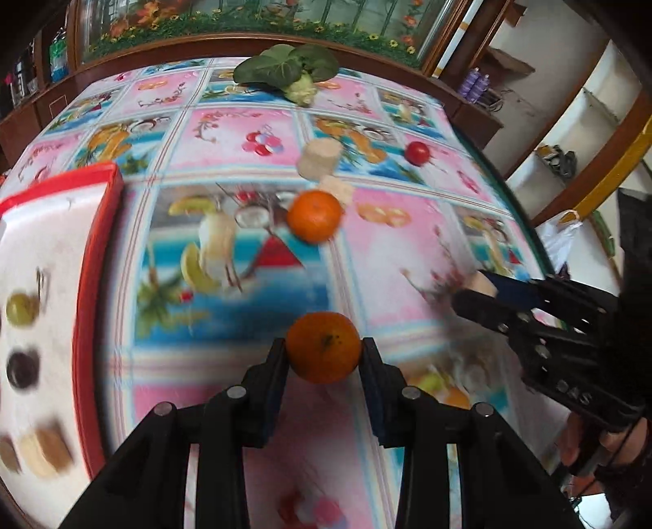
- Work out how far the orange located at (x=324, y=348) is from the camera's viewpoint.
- ~0.099m.
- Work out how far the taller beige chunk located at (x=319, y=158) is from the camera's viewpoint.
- ~0.179m.
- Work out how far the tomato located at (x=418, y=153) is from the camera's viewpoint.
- ~0.250m.
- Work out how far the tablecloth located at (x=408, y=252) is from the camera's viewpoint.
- ~0.191m.
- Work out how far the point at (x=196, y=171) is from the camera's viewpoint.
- ~0.174m.
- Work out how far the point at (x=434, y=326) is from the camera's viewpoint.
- ~0.166m.
